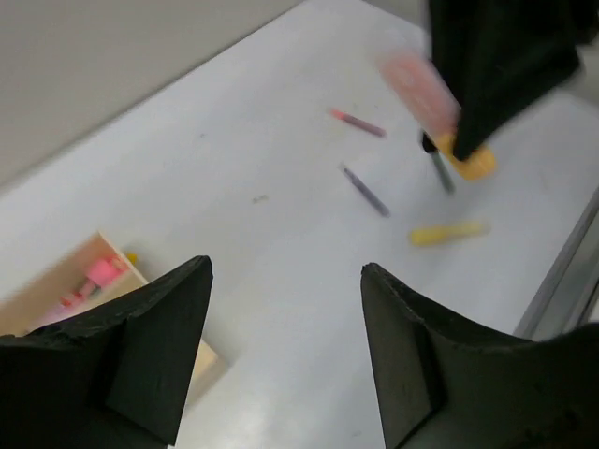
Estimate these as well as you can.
**Question:** Does the wooden tray @ x=51, y=295 appear deeper in the image than the point at x=98, y=152? True or false?
**Answer:** False

**Question:** How far does the point at x=143, y=339 lie from the point of view of this shot?
**Answer:** 8.8 cm

**Question:** Compute the depth of the point at x=273, y=292 in camera coordinates.
**Answer:** 49.2 cm

**Question:** Say the depth of the point at x=573, y=282.
**Answer:** 48.8 cm

**Question:** How far away does the point at x=263, y=339 sit from the point where this was shot?
**Answer:** 46.1 cm

**Question:** what depth is the point at x=90, y=125 at
**Answer:** 61.3 cm

**Question:** So how far away from us is the point at x=587, y=234 in this picture?
**Answer:** 52.5 cm

**Question:** how far is it the point at x=573, y=282 to the wooden tray @ x=51, y=295
**Answer:** 67.0 cm

